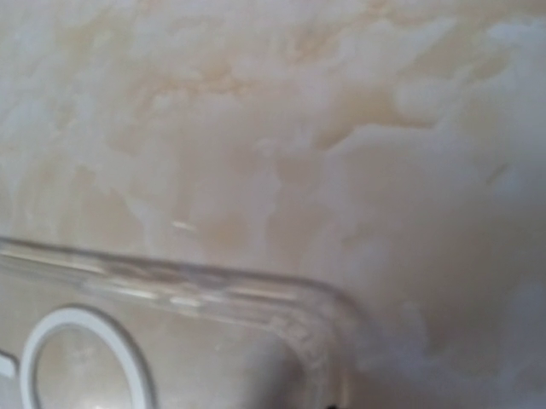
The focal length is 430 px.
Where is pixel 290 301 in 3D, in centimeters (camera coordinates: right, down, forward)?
(0.5, 2.3, 10.3)

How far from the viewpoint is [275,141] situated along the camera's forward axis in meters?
0.109

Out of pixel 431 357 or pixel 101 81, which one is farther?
pixel 101 81

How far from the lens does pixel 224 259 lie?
111 mm

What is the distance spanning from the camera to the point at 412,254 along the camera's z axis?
0.095 m

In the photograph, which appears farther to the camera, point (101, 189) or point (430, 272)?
point (101, 189)

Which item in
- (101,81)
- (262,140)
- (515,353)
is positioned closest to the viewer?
(515,353)

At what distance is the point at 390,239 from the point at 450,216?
0.047 feet

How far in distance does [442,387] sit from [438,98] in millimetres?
66

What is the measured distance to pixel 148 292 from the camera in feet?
0.386

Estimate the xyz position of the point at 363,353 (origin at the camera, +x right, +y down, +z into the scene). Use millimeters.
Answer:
(22, 34, 96)

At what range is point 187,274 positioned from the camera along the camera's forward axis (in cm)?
11.4

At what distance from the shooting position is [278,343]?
10.3 cm

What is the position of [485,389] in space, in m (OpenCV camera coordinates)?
(0.048, 0.041, 0.085)

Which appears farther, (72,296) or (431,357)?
(72,296)

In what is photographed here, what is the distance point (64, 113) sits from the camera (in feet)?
0.451

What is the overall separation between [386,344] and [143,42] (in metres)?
0.111

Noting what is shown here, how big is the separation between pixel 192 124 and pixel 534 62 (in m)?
0.089

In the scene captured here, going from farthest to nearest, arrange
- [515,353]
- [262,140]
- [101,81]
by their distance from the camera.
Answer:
1. [101,81]
2. [262,140]
3. [515,353]

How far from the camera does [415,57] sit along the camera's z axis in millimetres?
99

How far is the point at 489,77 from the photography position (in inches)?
3.63

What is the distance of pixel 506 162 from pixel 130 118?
0.337 ft

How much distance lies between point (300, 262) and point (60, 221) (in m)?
0.081
